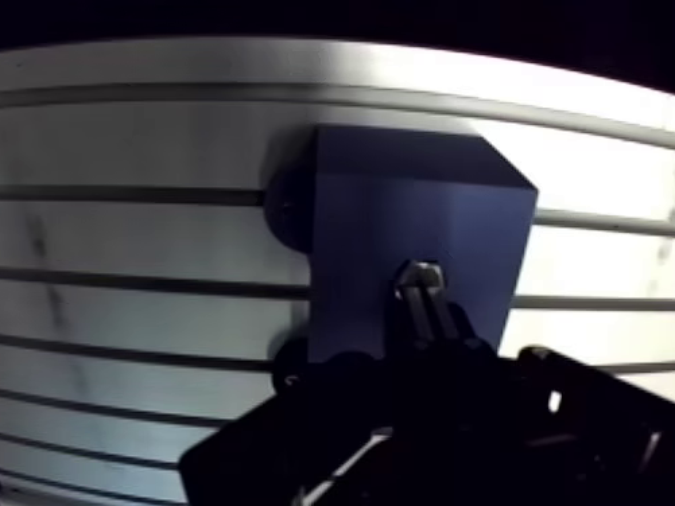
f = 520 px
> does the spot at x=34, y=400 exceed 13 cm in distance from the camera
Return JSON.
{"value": true}
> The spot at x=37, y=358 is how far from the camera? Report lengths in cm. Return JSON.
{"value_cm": 28.2}
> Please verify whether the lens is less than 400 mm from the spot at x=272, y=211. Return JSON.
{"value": true}
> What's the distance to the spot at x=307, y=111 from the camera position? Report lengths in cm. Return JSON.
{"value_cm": 21.8}
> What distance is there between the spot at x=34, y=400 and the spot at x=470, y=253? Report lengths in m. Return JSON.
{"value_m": 0.302}
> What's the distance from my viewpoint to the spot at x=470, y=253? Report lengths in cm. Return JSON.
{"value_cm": 17.2}
